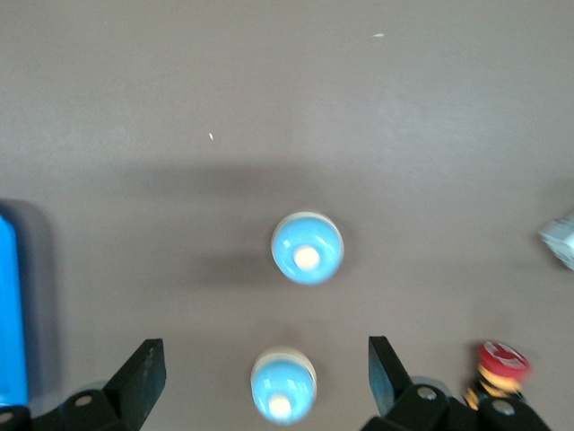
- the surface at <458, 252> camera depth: 30.8 cm
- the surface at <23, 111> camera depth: 33.0 cm
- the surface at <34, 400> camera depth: 38.6 cm
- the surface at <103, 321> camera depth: 35.9 cm
